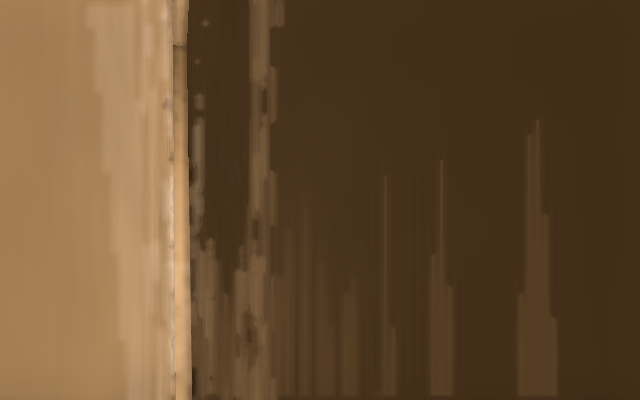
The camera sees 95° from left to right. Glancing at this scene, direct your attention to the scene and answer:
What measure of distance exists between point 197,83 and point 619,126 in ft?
4.421

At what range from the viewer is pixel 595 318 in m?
0.060

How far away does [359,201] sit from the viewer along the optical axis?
13.9 cm

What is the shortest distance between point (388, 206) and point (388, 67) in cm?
5.6

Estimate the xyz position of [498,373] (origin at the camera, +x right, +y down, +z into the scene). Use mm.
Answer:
(48, 46, 79)

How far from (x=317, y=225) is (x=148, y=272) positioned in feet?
0.555

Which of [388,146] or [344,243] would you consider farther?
[344,243]

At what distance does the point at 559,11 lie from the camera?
0.216ft

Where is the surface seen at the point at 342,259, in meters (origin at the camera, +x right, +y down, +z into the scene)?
(0.012, 0.031, 0.153)

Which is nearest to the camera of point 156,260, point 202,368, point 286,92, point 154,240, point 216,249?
point 286,92

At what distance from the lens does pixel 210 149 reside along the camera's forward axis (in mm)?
754

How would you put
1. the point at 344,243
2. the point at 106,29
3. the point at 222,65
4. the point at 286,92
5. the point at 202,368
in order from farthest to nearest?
the point at 202,368 → the point at 222,65 → the point at 286,92 → the point at 344,243 → the point at 106,29

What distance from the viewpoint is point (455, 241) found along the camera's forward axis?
0.091 meters

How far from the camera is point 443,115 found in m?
0.094

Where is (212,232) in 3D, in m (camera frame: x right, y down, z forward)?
(-0.266, 0.080, 0.729)

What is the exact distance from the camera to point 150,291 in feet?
0.883

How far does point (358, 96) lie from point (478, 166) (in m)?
0.073

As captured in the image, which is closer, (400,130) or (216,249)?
(400,130)

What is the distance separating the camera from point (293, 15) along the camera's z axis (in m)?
0.214

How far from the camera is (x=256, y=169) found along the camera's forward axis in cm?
31.8

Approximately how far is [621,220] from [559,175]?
0.014 m

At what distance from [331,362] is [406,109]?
0.139m

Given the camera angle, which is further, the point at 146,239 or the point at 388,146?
the point at 146,239
